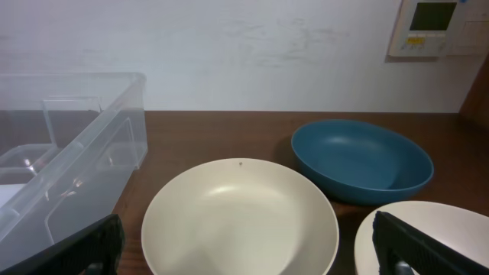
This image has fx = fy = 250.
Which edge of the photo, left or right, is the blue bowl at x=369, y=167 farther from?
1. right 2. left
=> 2
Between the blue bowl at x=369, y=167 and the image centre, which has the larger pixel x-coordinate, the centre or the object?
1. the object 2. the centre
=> 1
